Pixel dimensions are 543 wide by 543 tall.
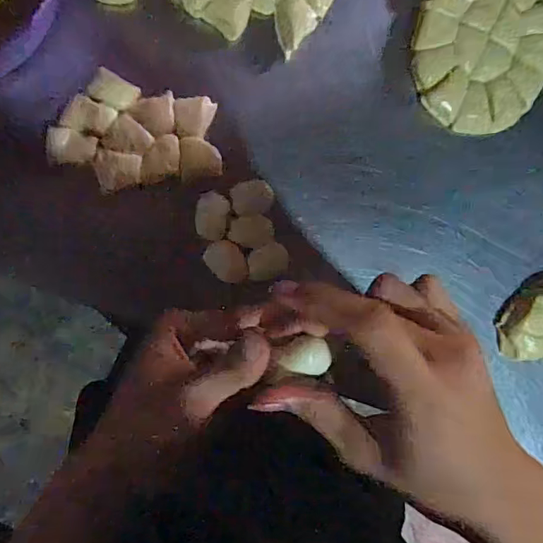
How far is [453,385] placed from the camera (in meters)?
0.210

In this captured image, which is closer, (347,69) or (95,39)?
(95,39)

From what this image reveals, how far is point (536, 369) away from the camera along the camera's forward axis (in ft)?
1.750

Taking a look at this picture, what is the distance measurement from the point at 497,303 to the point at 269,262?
0.811 ft

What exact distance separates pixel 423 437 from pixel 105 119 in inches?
14.70

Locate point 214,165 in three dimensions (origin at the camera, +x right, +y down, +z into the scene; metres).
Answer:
(-0.055, -0.100, 0.454)

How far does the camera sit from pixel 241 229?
18.18 inches

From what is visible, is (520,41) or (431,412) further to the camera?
(520,41)

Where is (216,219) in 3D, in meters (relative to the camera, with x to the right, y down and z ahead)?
(-0.054, -0.049, 0.458)

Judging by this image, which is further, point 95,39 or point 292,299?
point 95,39

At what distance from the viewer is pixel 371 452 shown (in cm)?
23.9

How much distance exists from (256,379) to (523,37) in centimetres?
46.7

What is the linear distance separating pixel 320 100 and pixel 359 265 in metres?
0.168

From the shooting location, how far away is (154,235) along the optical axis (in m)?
0.453

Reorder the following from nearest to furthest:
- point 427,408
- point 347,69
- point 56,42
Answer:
point 427,408
point 56,42
point 347,69

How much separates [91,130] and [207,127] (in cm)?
10.6

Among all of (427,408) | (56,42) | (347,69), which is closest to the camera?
(427,408)

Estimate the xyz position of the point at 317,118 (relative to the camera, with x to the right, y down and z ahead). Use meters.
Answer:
(0.043, -0.151, 0.479)

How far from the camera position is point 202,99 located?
0.449 metres

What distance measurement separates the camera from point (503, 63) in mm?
502

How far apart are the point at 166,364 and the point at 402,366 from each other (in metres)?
0.128

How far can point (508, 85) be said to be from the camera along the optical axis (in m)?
0.504

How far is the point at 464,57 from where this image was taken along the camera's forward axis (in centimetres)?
49.3
